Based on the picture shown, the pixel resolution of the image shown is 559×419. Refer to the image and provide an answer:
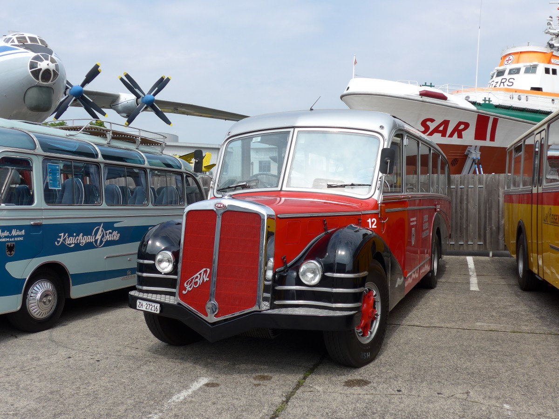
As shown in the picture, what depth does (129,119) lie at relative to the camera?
864 inches

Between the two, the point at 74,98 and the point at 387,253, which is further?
the point at 74,98

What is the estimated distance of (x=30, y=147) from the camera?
19.8ft

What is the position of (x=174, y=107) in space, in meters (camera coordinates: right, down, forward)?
(-5.88, -5.72, 27.62)

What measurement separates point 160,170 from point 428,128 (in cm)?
1444

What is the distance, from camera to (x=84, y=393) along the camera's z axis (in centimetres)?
389

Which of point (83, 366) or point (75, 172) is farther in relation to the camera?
point (75, 172)

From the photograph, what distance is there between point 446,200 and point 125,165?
6.30 metres

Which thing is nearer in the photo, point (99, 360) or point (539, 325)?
point (99, 360)

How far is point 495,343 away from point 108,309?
522cm

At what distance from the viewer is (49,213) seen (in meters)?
6.17

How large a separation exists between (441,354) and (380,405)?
1.43m

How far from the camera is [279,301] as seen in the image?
4027 mm

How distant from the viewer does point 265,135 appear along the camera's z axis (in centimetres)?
557

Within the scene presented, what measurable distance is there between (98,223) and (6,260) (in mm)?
1614

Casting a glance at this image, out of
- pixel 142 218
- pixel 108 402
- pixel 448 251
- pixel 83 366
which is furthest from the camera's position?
pixel 448 251

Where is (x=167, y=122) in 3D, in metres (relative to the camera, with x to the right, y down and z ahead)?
(-4.99, -3.89, 21.97)

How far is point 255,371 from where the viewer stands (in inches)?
172

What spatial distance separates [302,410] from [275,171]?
2.58 metres

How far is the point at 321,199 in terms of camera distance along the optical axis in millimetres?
4934

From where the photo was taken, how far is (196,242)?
430cm

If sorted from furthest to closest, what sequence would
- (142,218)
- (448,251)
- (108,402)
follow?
(448,251)
(142,218)
(108,402)

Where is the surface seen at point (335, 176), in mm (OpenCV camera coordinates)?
(589, -353, 5223)
